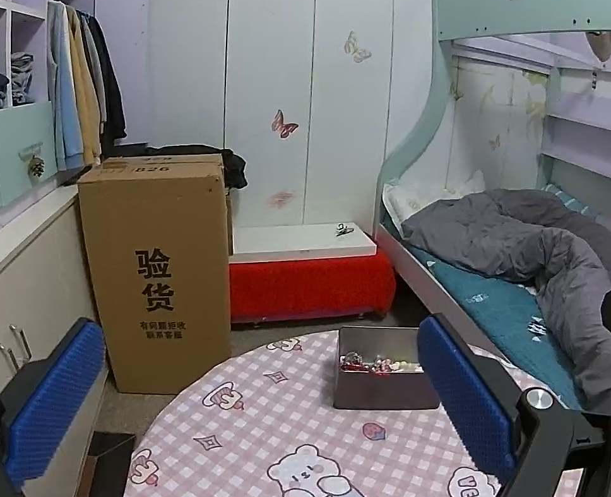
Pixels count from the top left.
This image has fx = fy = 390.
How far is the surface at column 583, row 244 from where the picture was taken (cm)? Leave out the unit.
106
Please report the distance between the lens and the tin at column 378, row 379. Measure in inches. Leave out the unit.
18
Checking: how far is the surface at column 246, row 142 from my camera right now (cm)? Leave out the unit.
174
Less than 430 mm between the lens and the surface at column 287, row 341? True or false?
false
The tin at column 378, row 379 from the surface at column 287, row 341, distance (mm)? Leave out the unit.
189
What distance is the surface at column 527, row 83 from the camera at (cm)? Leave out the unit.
190
